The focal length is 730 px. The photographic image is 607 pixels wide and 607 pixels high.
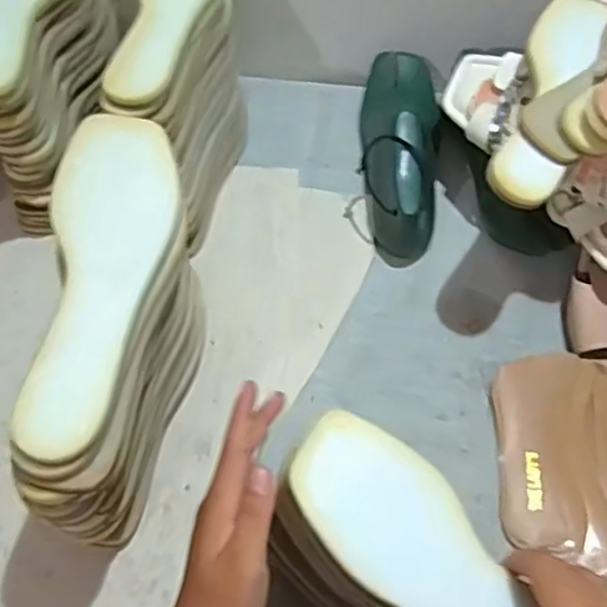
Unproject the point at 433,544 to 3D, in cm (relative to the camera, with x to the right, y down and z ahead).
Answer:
(7.5, 13.7, 43.4)

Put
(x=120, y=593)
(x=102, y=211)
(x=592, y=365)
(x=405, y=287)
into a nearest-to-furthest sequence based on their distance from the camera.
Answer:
(x=102, y=211) < (x=120, y=593) < (x=592, y=365) < (x=405, y=287)

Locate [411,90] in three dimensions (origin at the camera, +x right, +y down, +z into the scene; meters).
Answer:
(0.117, -0.232, 0.779)

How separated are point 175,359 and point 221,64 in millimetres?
293

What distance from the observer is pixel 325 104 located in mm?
793

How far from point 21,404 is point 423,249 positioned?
1.385 feet

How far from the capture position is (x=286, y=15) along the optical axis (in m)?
0.756

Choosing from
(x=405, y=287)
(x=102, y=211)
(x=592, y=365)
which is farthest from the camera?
(x=405, y=287)

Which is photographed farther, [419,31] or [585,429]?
[419,31]

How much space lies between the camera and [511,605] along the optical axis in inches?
16.37

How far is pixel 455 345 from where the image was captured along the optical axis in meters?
0.672

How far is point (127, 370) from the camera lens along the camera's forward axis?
44.4 cm

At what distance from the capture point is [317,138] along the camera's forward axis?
2.612 ft

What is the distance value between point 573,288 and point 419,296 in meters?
0.137

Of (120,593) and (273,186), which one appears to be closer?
(120,593)

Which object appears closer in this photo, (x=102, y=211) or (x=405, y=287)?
(x=102, y=211)

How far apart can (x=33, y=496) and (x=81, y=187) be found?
7.49 inches

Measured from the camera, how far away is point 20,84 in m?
0.580

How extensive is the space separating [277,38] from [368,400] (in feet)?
1.316

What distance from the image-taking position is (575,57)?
0.612m

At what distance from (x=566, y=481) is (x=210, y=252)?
1.200 ft

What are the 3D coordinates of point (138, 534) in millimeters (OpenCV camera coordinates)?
(-127, 176, 577)

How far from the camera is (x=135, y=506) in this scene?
0.579m
